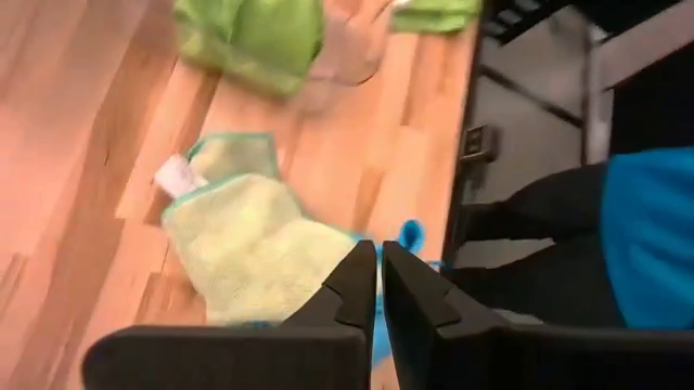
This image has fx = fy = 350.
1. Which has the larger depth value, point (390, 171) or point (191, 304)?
point (390, 171)
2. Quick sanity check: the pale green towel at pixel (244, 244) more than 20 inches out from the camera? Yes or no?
no
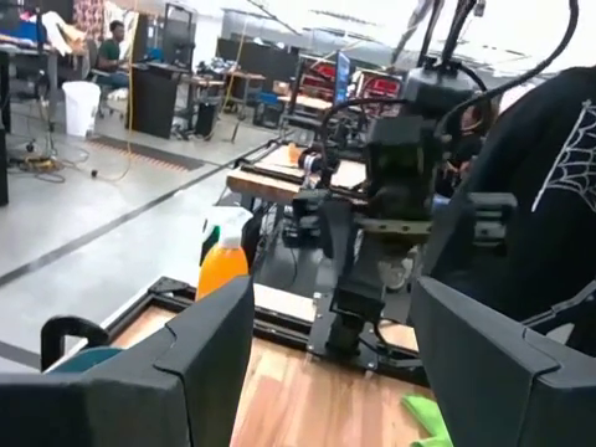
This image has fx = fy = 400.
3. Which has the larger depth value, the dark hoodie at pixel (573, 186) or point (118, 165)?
point (118, 165)
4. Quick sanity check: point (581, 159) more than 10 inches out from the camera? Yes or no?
yes
